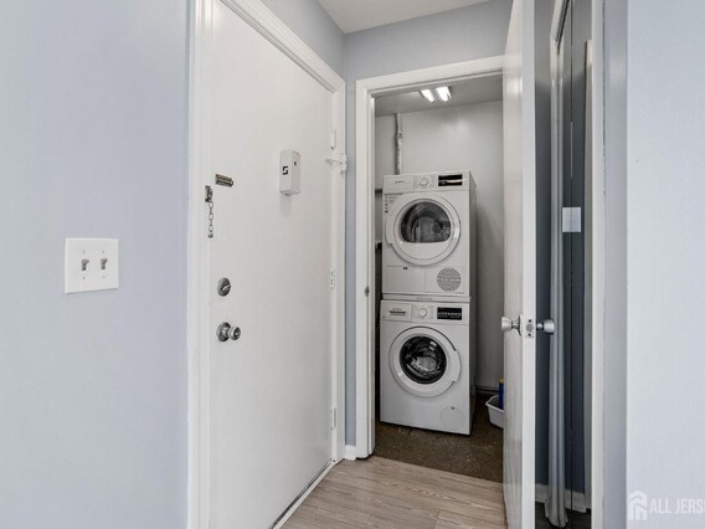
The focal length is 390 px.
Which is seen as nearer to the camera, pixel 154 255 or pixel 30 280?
pixel 30 280

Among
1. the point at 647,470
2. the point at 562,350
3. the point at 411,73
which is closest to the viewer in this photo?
the point at 647,470

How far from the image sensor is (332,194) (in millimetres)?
2138

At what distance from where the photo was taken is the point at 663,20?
624 mm

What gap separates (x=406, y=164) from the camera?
358 centimetres

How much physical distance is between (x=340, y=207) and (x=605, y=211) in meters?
1.57

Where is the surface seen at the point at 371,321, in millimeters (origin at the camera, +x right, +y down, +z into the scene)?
(116, 336, 2320)

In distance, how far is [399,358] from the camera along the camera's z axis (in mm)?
2752

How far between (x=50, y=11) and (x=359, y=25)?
1.69 meters

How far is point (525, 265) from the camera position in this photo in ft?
3.94

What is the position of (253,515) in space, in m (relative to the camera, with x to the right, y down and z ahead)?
(-0.39, 1.00, 1.56)

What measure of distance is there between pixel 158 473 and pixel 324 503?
39.1 inches

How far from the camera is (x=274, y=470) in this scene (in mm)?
1695

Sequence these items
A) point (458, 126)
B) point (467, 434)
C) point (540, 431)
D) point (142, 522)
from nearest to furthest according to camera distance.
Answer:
point (142, 522) < point (540, 431) < point (467, 434) < point (458, 126)

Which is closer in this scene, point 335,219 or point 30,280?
point 30,280

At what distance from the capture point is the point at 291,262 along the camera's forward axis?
5.89 feet

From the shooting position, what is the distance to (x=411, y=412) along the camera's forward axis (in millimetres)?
2703

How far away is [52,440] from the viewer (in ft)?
2.86

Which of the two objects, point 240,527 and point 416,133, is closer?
point 240,527

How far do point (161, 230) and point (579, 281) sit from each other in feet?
3.91

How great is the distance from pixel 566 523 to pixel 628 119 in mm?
1313

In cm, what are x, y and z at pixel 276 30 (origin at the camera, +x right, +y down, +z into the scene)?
(-31, -96, 161)

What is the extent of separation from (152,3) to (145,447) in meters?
1.21
